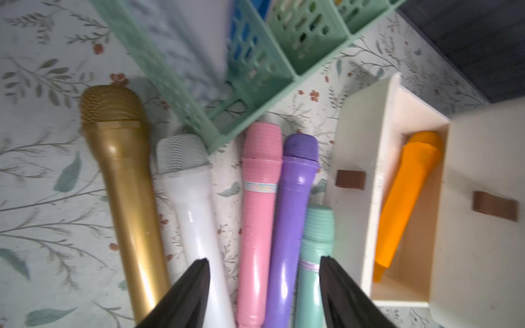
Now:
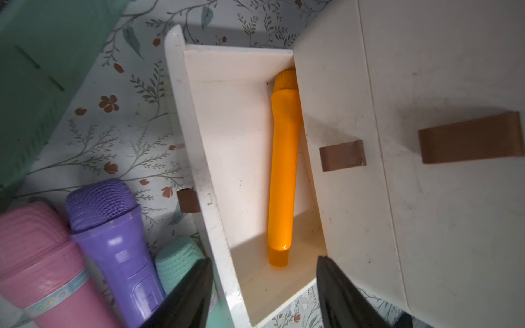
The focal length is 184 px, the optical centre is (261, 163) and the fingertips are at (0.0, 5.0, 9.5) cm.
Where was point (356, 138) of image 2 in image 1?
[512, 199]
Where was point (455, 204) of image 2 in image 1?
out of view
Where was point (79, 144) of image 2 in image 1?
[292, 110]
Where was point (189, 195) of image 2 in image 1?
[358, 175]
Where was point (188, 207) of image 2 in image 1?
[353, 183]
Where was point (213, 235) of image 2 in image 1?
[373, 209]
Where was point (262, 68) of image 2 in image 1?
[416, 121]
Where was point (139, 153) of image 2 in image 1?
[314, 134]
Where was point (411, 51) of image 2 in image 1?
out of view
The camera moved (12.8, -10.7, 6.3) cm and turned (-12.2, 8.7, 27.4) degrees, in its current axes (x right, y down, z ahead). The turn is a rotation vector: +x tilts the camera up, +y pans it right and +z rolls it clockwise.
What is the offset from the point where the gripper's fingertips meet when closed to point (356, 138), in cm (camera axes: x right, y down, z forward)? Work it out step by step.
Match in image 1: (512, 199)
Lens distortion: small
Without the rotation = (512, 199) rotated by (12.2, -8.7, -27.4) degrees = (436, 60)
Parallax in x = 436 − 356 = 80 px
Pixels from centre = 436 − 261 = 175 px
Depth = (focal length × move right − pixels from centre × move ahead) ÷ parallax = (184 × 12.8 − 175 × 6.3) ÷ 80 = (2355.2 − 1102.5) ÷ 80 = 1252.7 ÷ 80 = 15.7 cm
Right of the camera ≈ 8.0 cm
Down from the camera ≈ -2.0 cm
Offset = (right, down, depth) − fingertips = (8.0, -2.0, 15.7) − (0.0, 5.0, 9.5) = (8.0, -7.0, 6.2) cm
Is that point where the fingertips would close? no
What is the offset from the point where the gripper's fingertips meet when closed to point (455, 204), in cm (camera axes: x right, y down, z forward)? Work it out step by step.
Match in image 1: out of view, so can't triangulate
Estimated depth ≈ 11.1 cm
Right of the camera ≈ 11.7 cm
Down from the camera ≈ 2.3 cm
Offset = (right, down, depth) − fingertips = (11.7, 2.3, 11.1) − (0.0, 5.0, 9.5) = (11.7, -2.7, 1.6) cm
Is that point where the fingertips would close? no
